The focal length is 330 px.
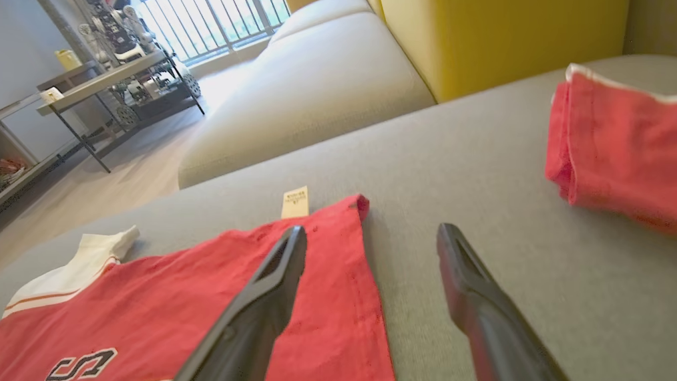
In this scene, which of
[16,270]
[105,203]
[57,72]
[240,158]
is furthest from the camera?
[57,72]

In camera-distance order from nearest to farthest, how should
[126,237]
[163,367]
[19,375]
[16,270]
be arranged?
[163,367] → [19,375] → [126,237] → [16,270]

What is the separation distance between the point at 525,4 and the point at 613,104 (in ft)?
1.02

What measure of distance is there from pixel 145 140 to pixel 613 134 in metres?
2.62

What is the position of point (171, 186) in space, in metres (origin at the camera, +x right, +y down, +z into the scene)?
(-0.754, -0.017, 1.561)

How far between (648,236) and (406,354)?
0.538 ft

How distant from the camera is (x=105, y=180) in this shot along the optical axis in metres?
1.99

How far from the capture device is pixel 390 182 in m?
0.32

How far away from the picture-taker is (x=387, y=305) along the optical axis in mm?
218

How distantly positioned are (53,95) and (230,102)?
5.569 feet

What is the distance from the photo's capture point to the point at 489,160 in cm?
29.3

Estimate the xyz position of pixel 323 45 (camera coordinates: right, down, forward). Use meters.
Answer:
(-0.048, -0.476, 1.082)

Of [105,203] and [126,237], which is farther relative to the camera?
[105,203]

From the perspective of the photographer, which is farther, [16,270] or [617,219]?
[16,270]

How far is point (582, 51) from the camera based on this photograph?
0.48 meters

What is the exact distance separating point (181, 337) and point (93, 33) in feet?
10.07

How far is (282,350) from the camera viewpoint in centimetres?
21.2

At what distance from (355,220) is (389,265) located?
42 mm

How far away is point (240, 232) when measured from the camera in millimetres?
316

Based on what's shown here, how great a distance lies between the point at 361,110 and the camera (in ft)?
2.10

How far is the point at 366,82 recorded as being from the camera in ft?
2.24

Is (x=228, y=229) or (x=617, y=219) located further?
(x=228, y=229)

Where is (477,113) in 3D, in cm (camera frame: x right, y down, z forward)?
(16.3, -8.9, 37.3)
